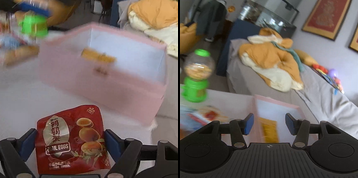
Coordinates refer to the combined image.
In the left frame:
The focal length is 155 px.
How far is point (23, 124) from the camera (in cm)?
20.2
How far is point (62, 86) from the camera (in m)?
0.262
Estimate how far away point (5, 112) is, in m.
0.216
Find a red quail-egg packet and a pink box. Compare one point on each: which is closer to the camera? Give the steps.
Red quail-egg packet: at (71, 141), depth ≈ 11.8 cm
Pink box: at (100, 77), depth ≈ 21.0 cm
Compare the depths: 11.8 < 21.0
Closer: red quail-egg packet
